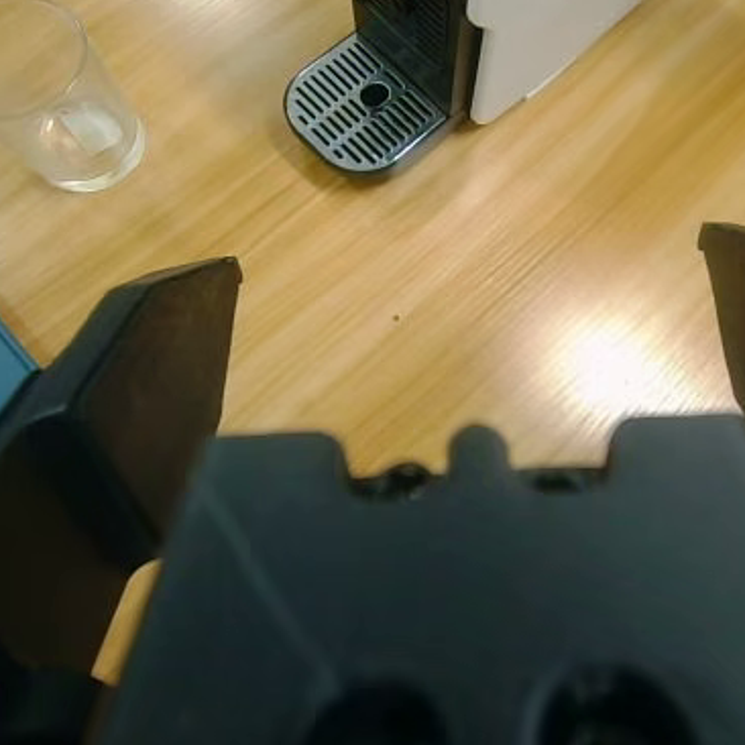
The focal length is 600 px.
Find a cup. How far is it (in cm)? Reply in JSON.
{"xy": [19, 66], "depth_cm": 33.1}
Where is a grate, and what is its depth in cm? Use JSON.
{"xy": [361, 117], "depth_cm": 36.6}
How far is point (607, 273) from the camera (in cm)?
38.3
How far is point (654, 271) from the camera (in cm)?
38.7
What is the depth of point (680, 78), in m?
0.430
